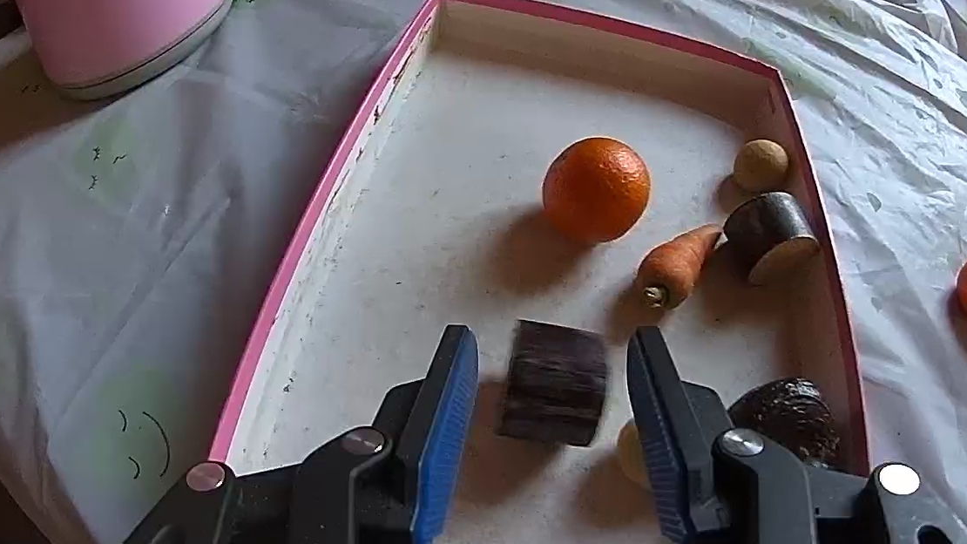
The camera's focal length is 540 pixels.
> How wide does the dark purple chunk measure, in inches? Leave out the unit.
1.0
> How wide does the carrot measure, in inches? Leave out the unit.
0.8
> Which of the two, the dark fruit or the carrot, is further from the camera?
carrot
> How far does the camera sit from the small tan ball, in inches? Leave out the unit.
9.0
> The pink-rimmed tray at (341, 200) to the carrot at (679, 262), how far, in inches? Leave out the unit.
4.8
